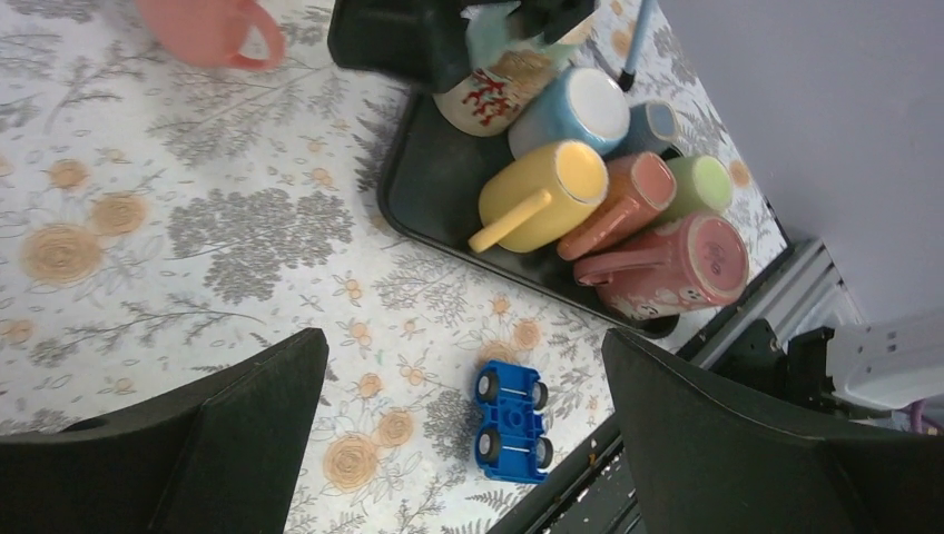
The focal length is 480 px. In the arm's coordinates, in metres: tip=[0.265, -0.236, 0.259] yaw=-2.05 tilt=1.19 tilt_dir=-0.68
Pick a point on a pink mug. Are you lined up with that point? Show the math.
Pink mug: at (206, 28)
Where the gripper would land if lowered vertically: (326, 375)
Error right in the image ≈ -0.108 m
Error up in the image ≈ 0.219 m
Image right, in the arm's axes = (cos(yaw), sin(yaw)) = (cos(-2.05), sin(-2.05)) = (-0.461, -0.887)
Image up, in the arm's axes = (-sin(yaw), cos(yaw)) = (0.887, -0.461)
Move = error right · image right + error up · image up = -0.108 · (-0.461, -0.887) + 0.219 · (0.887, -0.461) = (0.244, -0.005) m
Goal = tip + move = (0.265, -0.236) + (0.244, -0.005) = (0.509, -0.241) m
Length of the move = √(0.244² + (-0.005)²) = 0.244 m
Lined up (within 0.02 m)? 0.244 ≥ 0.02, so no
